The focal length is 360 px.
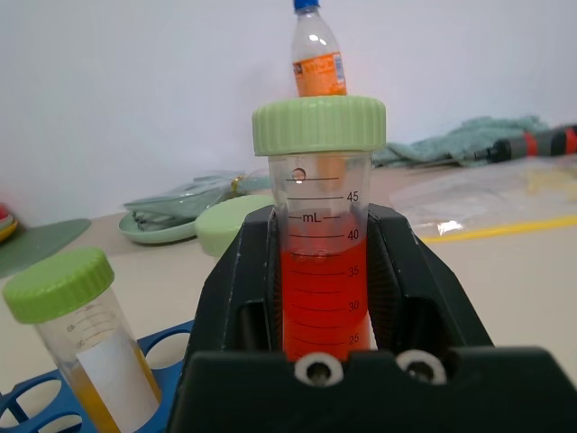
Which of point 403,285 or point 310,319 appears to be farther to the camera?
point 310,319

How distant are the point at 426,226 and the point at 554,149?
0.803 feet

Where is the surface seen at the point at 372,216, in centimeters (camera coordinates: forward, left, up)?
(8.8, -2.2, 0.0)

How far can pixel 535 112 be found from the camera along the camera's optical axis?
0.533 metres

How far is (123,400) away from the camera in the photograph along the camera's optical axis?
13.4 centimetres

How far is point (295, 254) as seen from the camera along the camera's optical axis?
8.8 centimetres

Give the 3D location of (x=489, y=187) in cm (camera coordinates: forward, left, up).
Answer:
(39.9, -23.0, 3.2)

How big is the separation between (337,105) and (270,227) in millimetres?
31

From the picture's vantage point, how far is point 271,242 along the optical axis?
0.079 meters

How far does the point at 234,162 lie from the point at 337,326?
0.531 m

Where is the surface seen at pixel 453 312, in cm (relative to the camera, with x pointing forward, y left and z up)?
(6.3, -3.0, -1.7)

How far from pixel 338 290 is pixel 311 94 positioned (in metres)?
0.423

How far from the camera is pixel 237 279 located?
2.68 inches

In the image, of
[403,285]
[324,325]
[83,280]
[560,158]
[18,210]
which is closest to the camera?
[403,285]

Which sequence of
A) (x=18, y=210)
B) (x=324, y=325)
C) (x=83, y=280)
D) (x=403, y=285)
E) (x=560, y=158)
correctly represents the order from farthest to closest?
(x=18, y=210)
(x=560, y=158)
(x=83, y=280)
(x=324, y=325)
(x=403, y=285)

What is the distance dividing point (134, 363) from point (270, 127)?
0.113 meters

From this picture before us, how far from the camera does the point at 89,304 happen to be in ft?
0.401

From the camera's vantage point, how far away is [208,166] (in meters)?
0.605

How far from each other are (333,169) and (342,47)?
19.79 inches

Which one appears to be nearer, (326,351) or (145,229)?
(326,351)

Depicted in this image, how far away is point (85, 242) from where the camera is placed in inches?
21.03

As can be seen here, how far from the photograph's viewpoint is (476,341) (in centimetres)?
6.4

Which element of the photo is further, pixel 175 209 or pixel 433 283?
pixel 175 209
